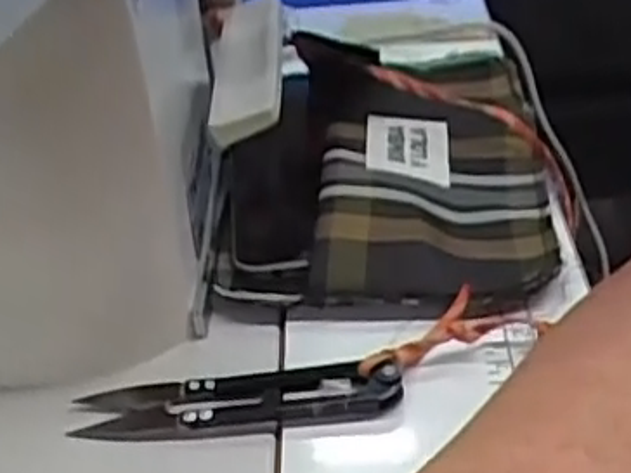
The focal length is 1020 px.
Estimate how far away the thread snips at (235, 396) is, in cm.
32.0
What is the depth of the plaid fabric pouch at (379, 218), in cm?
40.8
